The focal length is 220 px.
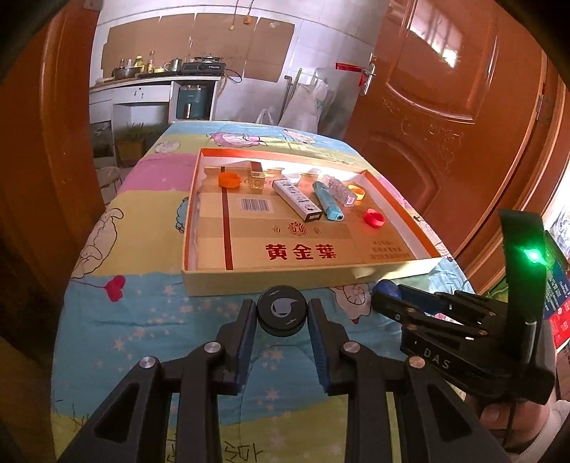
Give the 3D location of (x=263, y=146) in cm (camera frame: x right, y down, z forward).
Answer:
(-4.2, -21.6, 42.5)

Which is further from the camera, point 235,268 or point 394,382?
point 235,268

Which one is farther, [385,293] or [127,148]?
[127,148]

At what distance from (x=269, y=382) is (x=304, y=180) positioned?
294 mm

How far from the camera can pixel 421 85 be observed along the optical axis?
51.5 cm

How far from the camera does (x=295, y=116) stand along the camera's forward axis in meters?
1.33

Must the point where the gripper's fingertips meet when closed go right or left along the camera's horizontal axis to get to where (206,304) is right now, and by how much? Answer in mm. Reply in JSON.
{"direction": "left", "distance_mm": 59}

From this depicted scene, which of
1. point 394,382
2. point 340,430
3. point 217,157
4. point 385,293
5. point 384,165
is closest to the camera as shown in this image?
point 394,382

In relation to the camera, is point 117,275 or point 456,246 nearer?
point 117,275

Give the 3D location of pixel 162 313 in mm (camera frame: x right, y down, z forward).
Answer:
(-92, 49, 143)

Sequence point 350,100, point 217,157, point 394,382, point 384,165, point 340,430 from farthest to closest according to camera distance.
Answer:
1. point 350,100
2. point 384,165
3. point 217,157
4. point 340,430
5. point 394,382

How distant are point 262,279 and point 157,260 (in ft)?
0.32

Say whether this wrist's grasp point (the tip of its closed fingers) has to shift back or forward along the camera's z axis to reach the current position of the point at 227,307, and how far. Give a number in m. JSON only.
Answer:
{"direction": "forward", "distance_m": 0.032}

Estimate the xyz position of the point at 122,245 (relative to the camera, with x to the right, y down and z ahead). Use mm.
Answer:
(-157, -4, 171)

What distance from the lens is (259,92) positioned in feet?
5.29

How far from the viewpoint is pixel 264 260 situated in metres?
0.20

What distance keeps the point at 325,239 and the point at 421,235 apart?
0.501ft

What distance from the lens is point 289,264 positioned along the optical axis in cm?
20.9

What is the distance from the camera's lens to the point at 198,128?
45.5 centimetres

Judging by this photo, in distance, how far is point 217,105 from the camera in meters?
1.58

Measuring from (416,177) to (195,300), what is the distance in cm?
77.9

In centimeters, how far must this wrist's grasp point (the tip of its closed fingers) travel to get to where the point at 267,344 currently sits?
4.3

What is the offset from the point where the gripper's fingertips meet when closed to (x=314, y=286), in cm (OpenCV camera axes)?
(2.8, -0.2, 6.0)

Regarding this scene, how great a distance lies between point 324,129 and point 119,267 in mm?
1732

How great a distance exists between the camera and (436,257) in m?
0.23

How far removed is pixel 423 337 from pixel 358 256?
0.14 m

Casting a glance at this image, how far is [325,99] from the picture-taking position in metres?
1.27
